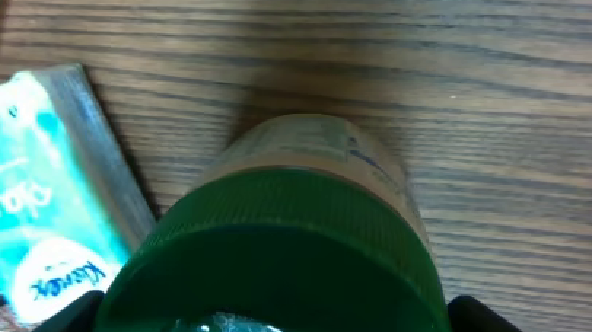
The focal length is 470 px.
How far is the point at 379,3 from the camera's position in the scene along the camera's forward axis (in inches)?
5.53

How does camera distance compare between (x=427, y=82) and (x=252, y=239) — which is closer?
(x=252, y=239)

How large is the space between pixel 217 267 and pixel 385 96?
92mm

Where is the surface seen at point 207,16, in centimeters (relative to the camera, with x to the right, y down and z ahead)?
(-2.8, -4.7, 14.8)

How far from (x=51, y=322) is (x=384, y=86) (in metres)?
0.109

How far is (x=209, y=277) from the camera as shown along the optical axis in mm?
76

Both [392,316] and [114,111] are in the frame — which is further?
[114,111]

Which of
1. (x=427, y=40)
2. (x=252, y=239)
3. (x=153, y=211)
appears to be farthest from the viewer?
(x=153, y=211)

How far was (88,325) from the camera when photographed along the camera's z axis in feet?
0.274

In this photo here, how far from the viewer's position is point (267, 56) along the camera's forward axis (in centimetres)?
14.9

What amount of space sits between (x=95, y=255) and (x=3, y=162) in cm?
3.9

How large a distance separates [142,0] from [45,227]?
0.078m

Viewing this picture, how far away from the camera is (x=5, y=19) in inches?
6.12

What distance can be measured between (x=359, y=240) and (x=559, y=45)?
0.105 metres

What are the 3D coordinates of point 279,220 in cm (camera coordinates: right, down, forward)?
(-0.3, 0.8, 7.3)

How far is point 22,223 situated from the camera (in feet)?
0.481

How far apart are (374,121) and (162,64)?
71mm

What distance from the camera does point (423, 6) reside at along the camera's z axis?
5.48 inches

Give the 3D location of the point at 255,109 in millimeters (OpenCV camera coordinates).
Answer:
(-13, -19, 155)

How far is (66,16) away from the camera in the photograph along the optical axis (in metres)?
0.153

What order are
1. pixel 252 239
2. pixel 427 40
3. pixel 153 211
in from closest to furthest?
pixel 252 239 < pixel 427 40 < pixel 153 211

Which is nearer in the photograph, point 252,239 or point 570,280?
point 252,239

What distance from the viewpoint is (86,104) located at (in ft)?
0.495
